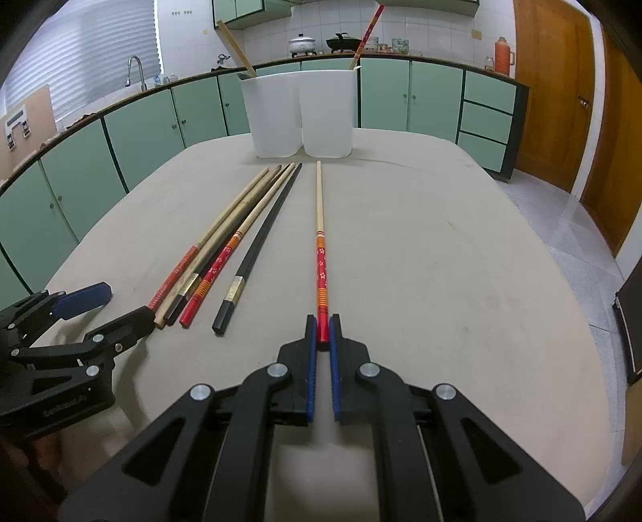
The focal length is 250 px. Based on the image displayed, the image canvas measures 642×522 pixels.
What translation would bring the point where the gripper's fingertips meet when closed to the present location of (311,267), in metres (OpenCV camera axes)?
(-0.008, -0.034, 0.033)

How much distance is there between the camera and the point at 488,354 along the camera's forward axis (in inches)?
4.18

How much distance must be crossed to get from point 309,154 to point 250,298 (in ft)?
0.791

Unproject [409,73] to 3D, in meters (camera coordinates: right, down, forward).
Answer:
(0.575, -1.252, 1.189)

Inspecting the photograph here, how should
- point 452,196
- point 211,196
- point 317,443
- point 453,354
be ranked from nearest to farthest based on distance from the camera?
point 317,443
point 453,354
point 452,196
point 211,196

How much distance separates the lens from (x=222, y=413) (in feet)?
0.201

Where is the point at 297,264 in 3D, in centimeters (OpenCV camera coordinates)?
(-1.6, 0.1, 16.5)

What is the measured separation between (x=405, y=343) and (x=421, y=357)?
0.039 feet

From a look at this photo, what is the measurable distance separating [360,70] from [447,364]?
1856mm

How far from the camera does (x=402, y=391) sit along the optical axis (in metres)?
0.066

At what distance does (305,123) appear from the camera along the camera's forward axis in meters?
0.281

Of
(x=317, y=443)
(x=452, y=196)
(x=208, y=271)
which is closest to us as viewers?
(x=317, y=443)

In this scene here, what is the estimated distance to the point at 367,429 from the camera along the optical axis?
8.9cm

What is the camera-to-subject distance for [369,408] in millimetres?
66

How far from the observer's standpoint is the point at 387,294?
143 mm

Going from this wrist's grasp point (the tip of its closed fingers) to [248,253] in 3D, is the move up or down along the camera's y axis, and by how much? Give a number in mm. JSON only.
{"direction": "up", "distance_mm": 43}

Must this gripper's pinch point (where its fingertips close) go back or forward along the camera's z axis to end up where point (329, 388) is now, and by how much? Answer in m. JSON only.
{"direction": "back", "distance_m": 0.025}

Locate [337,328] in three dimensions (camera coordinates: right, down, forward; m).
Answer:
(0.007, 0.029, 0.106)

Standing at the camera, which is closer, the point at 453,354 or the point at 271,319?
the point at 453,354

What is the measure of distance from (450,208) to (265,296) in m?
0.184

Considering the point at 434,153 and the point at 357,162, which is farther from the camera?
the point at 434,153

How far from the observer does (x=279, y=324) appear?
0.433 feet

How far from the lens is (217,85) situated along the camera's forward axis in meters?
1.347

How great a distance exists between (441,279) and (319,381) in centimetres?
10.0

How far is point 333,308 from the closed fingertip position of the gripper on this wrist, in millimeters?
15

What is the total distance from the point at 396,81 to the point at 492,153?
82.5 cm

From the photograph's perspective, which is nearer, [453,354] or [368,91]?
[453,354]
